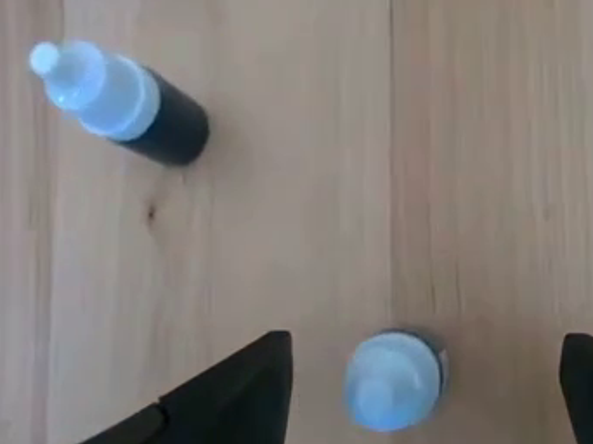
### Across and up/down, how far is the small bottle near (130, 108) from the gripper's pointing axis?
left: 64 millimetres and up: 44 millimetres

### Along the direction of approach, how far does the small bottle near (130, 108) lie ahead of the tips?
27 millimetres

